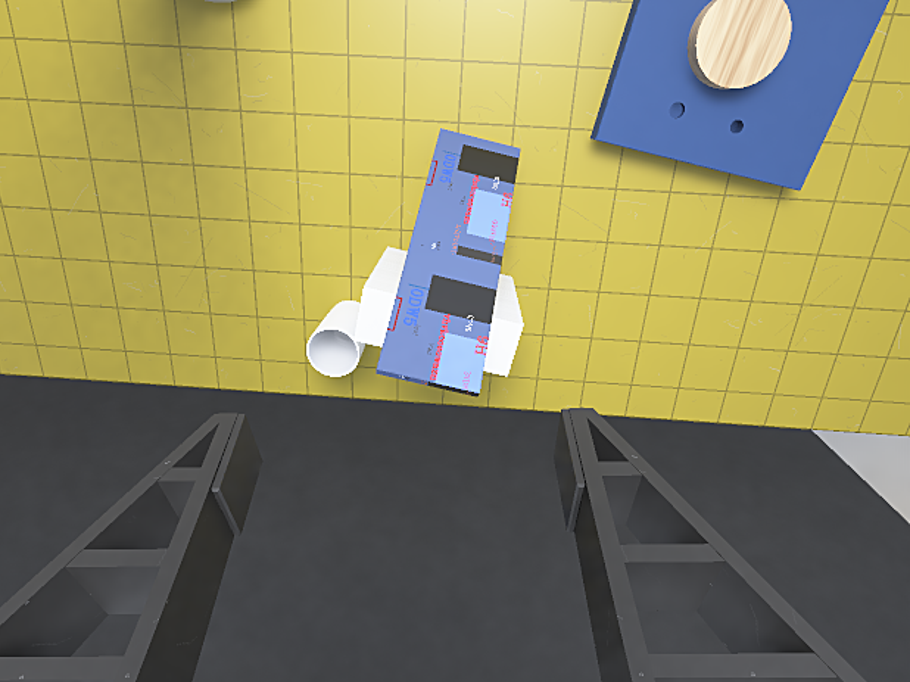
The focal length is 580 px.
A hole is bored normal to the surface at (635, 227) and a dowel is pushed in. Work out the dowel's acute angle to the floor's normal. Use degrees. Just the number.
0

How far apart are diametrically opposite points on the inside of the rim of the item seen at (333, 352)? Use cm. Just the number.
3.0

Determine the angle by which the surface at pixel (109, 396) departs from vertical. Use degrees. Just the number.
0

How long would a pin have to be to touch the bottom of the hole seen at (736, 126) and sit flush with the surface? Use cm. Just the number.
0.8

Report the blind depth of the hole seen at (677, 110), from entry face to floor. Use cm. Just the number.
0.4

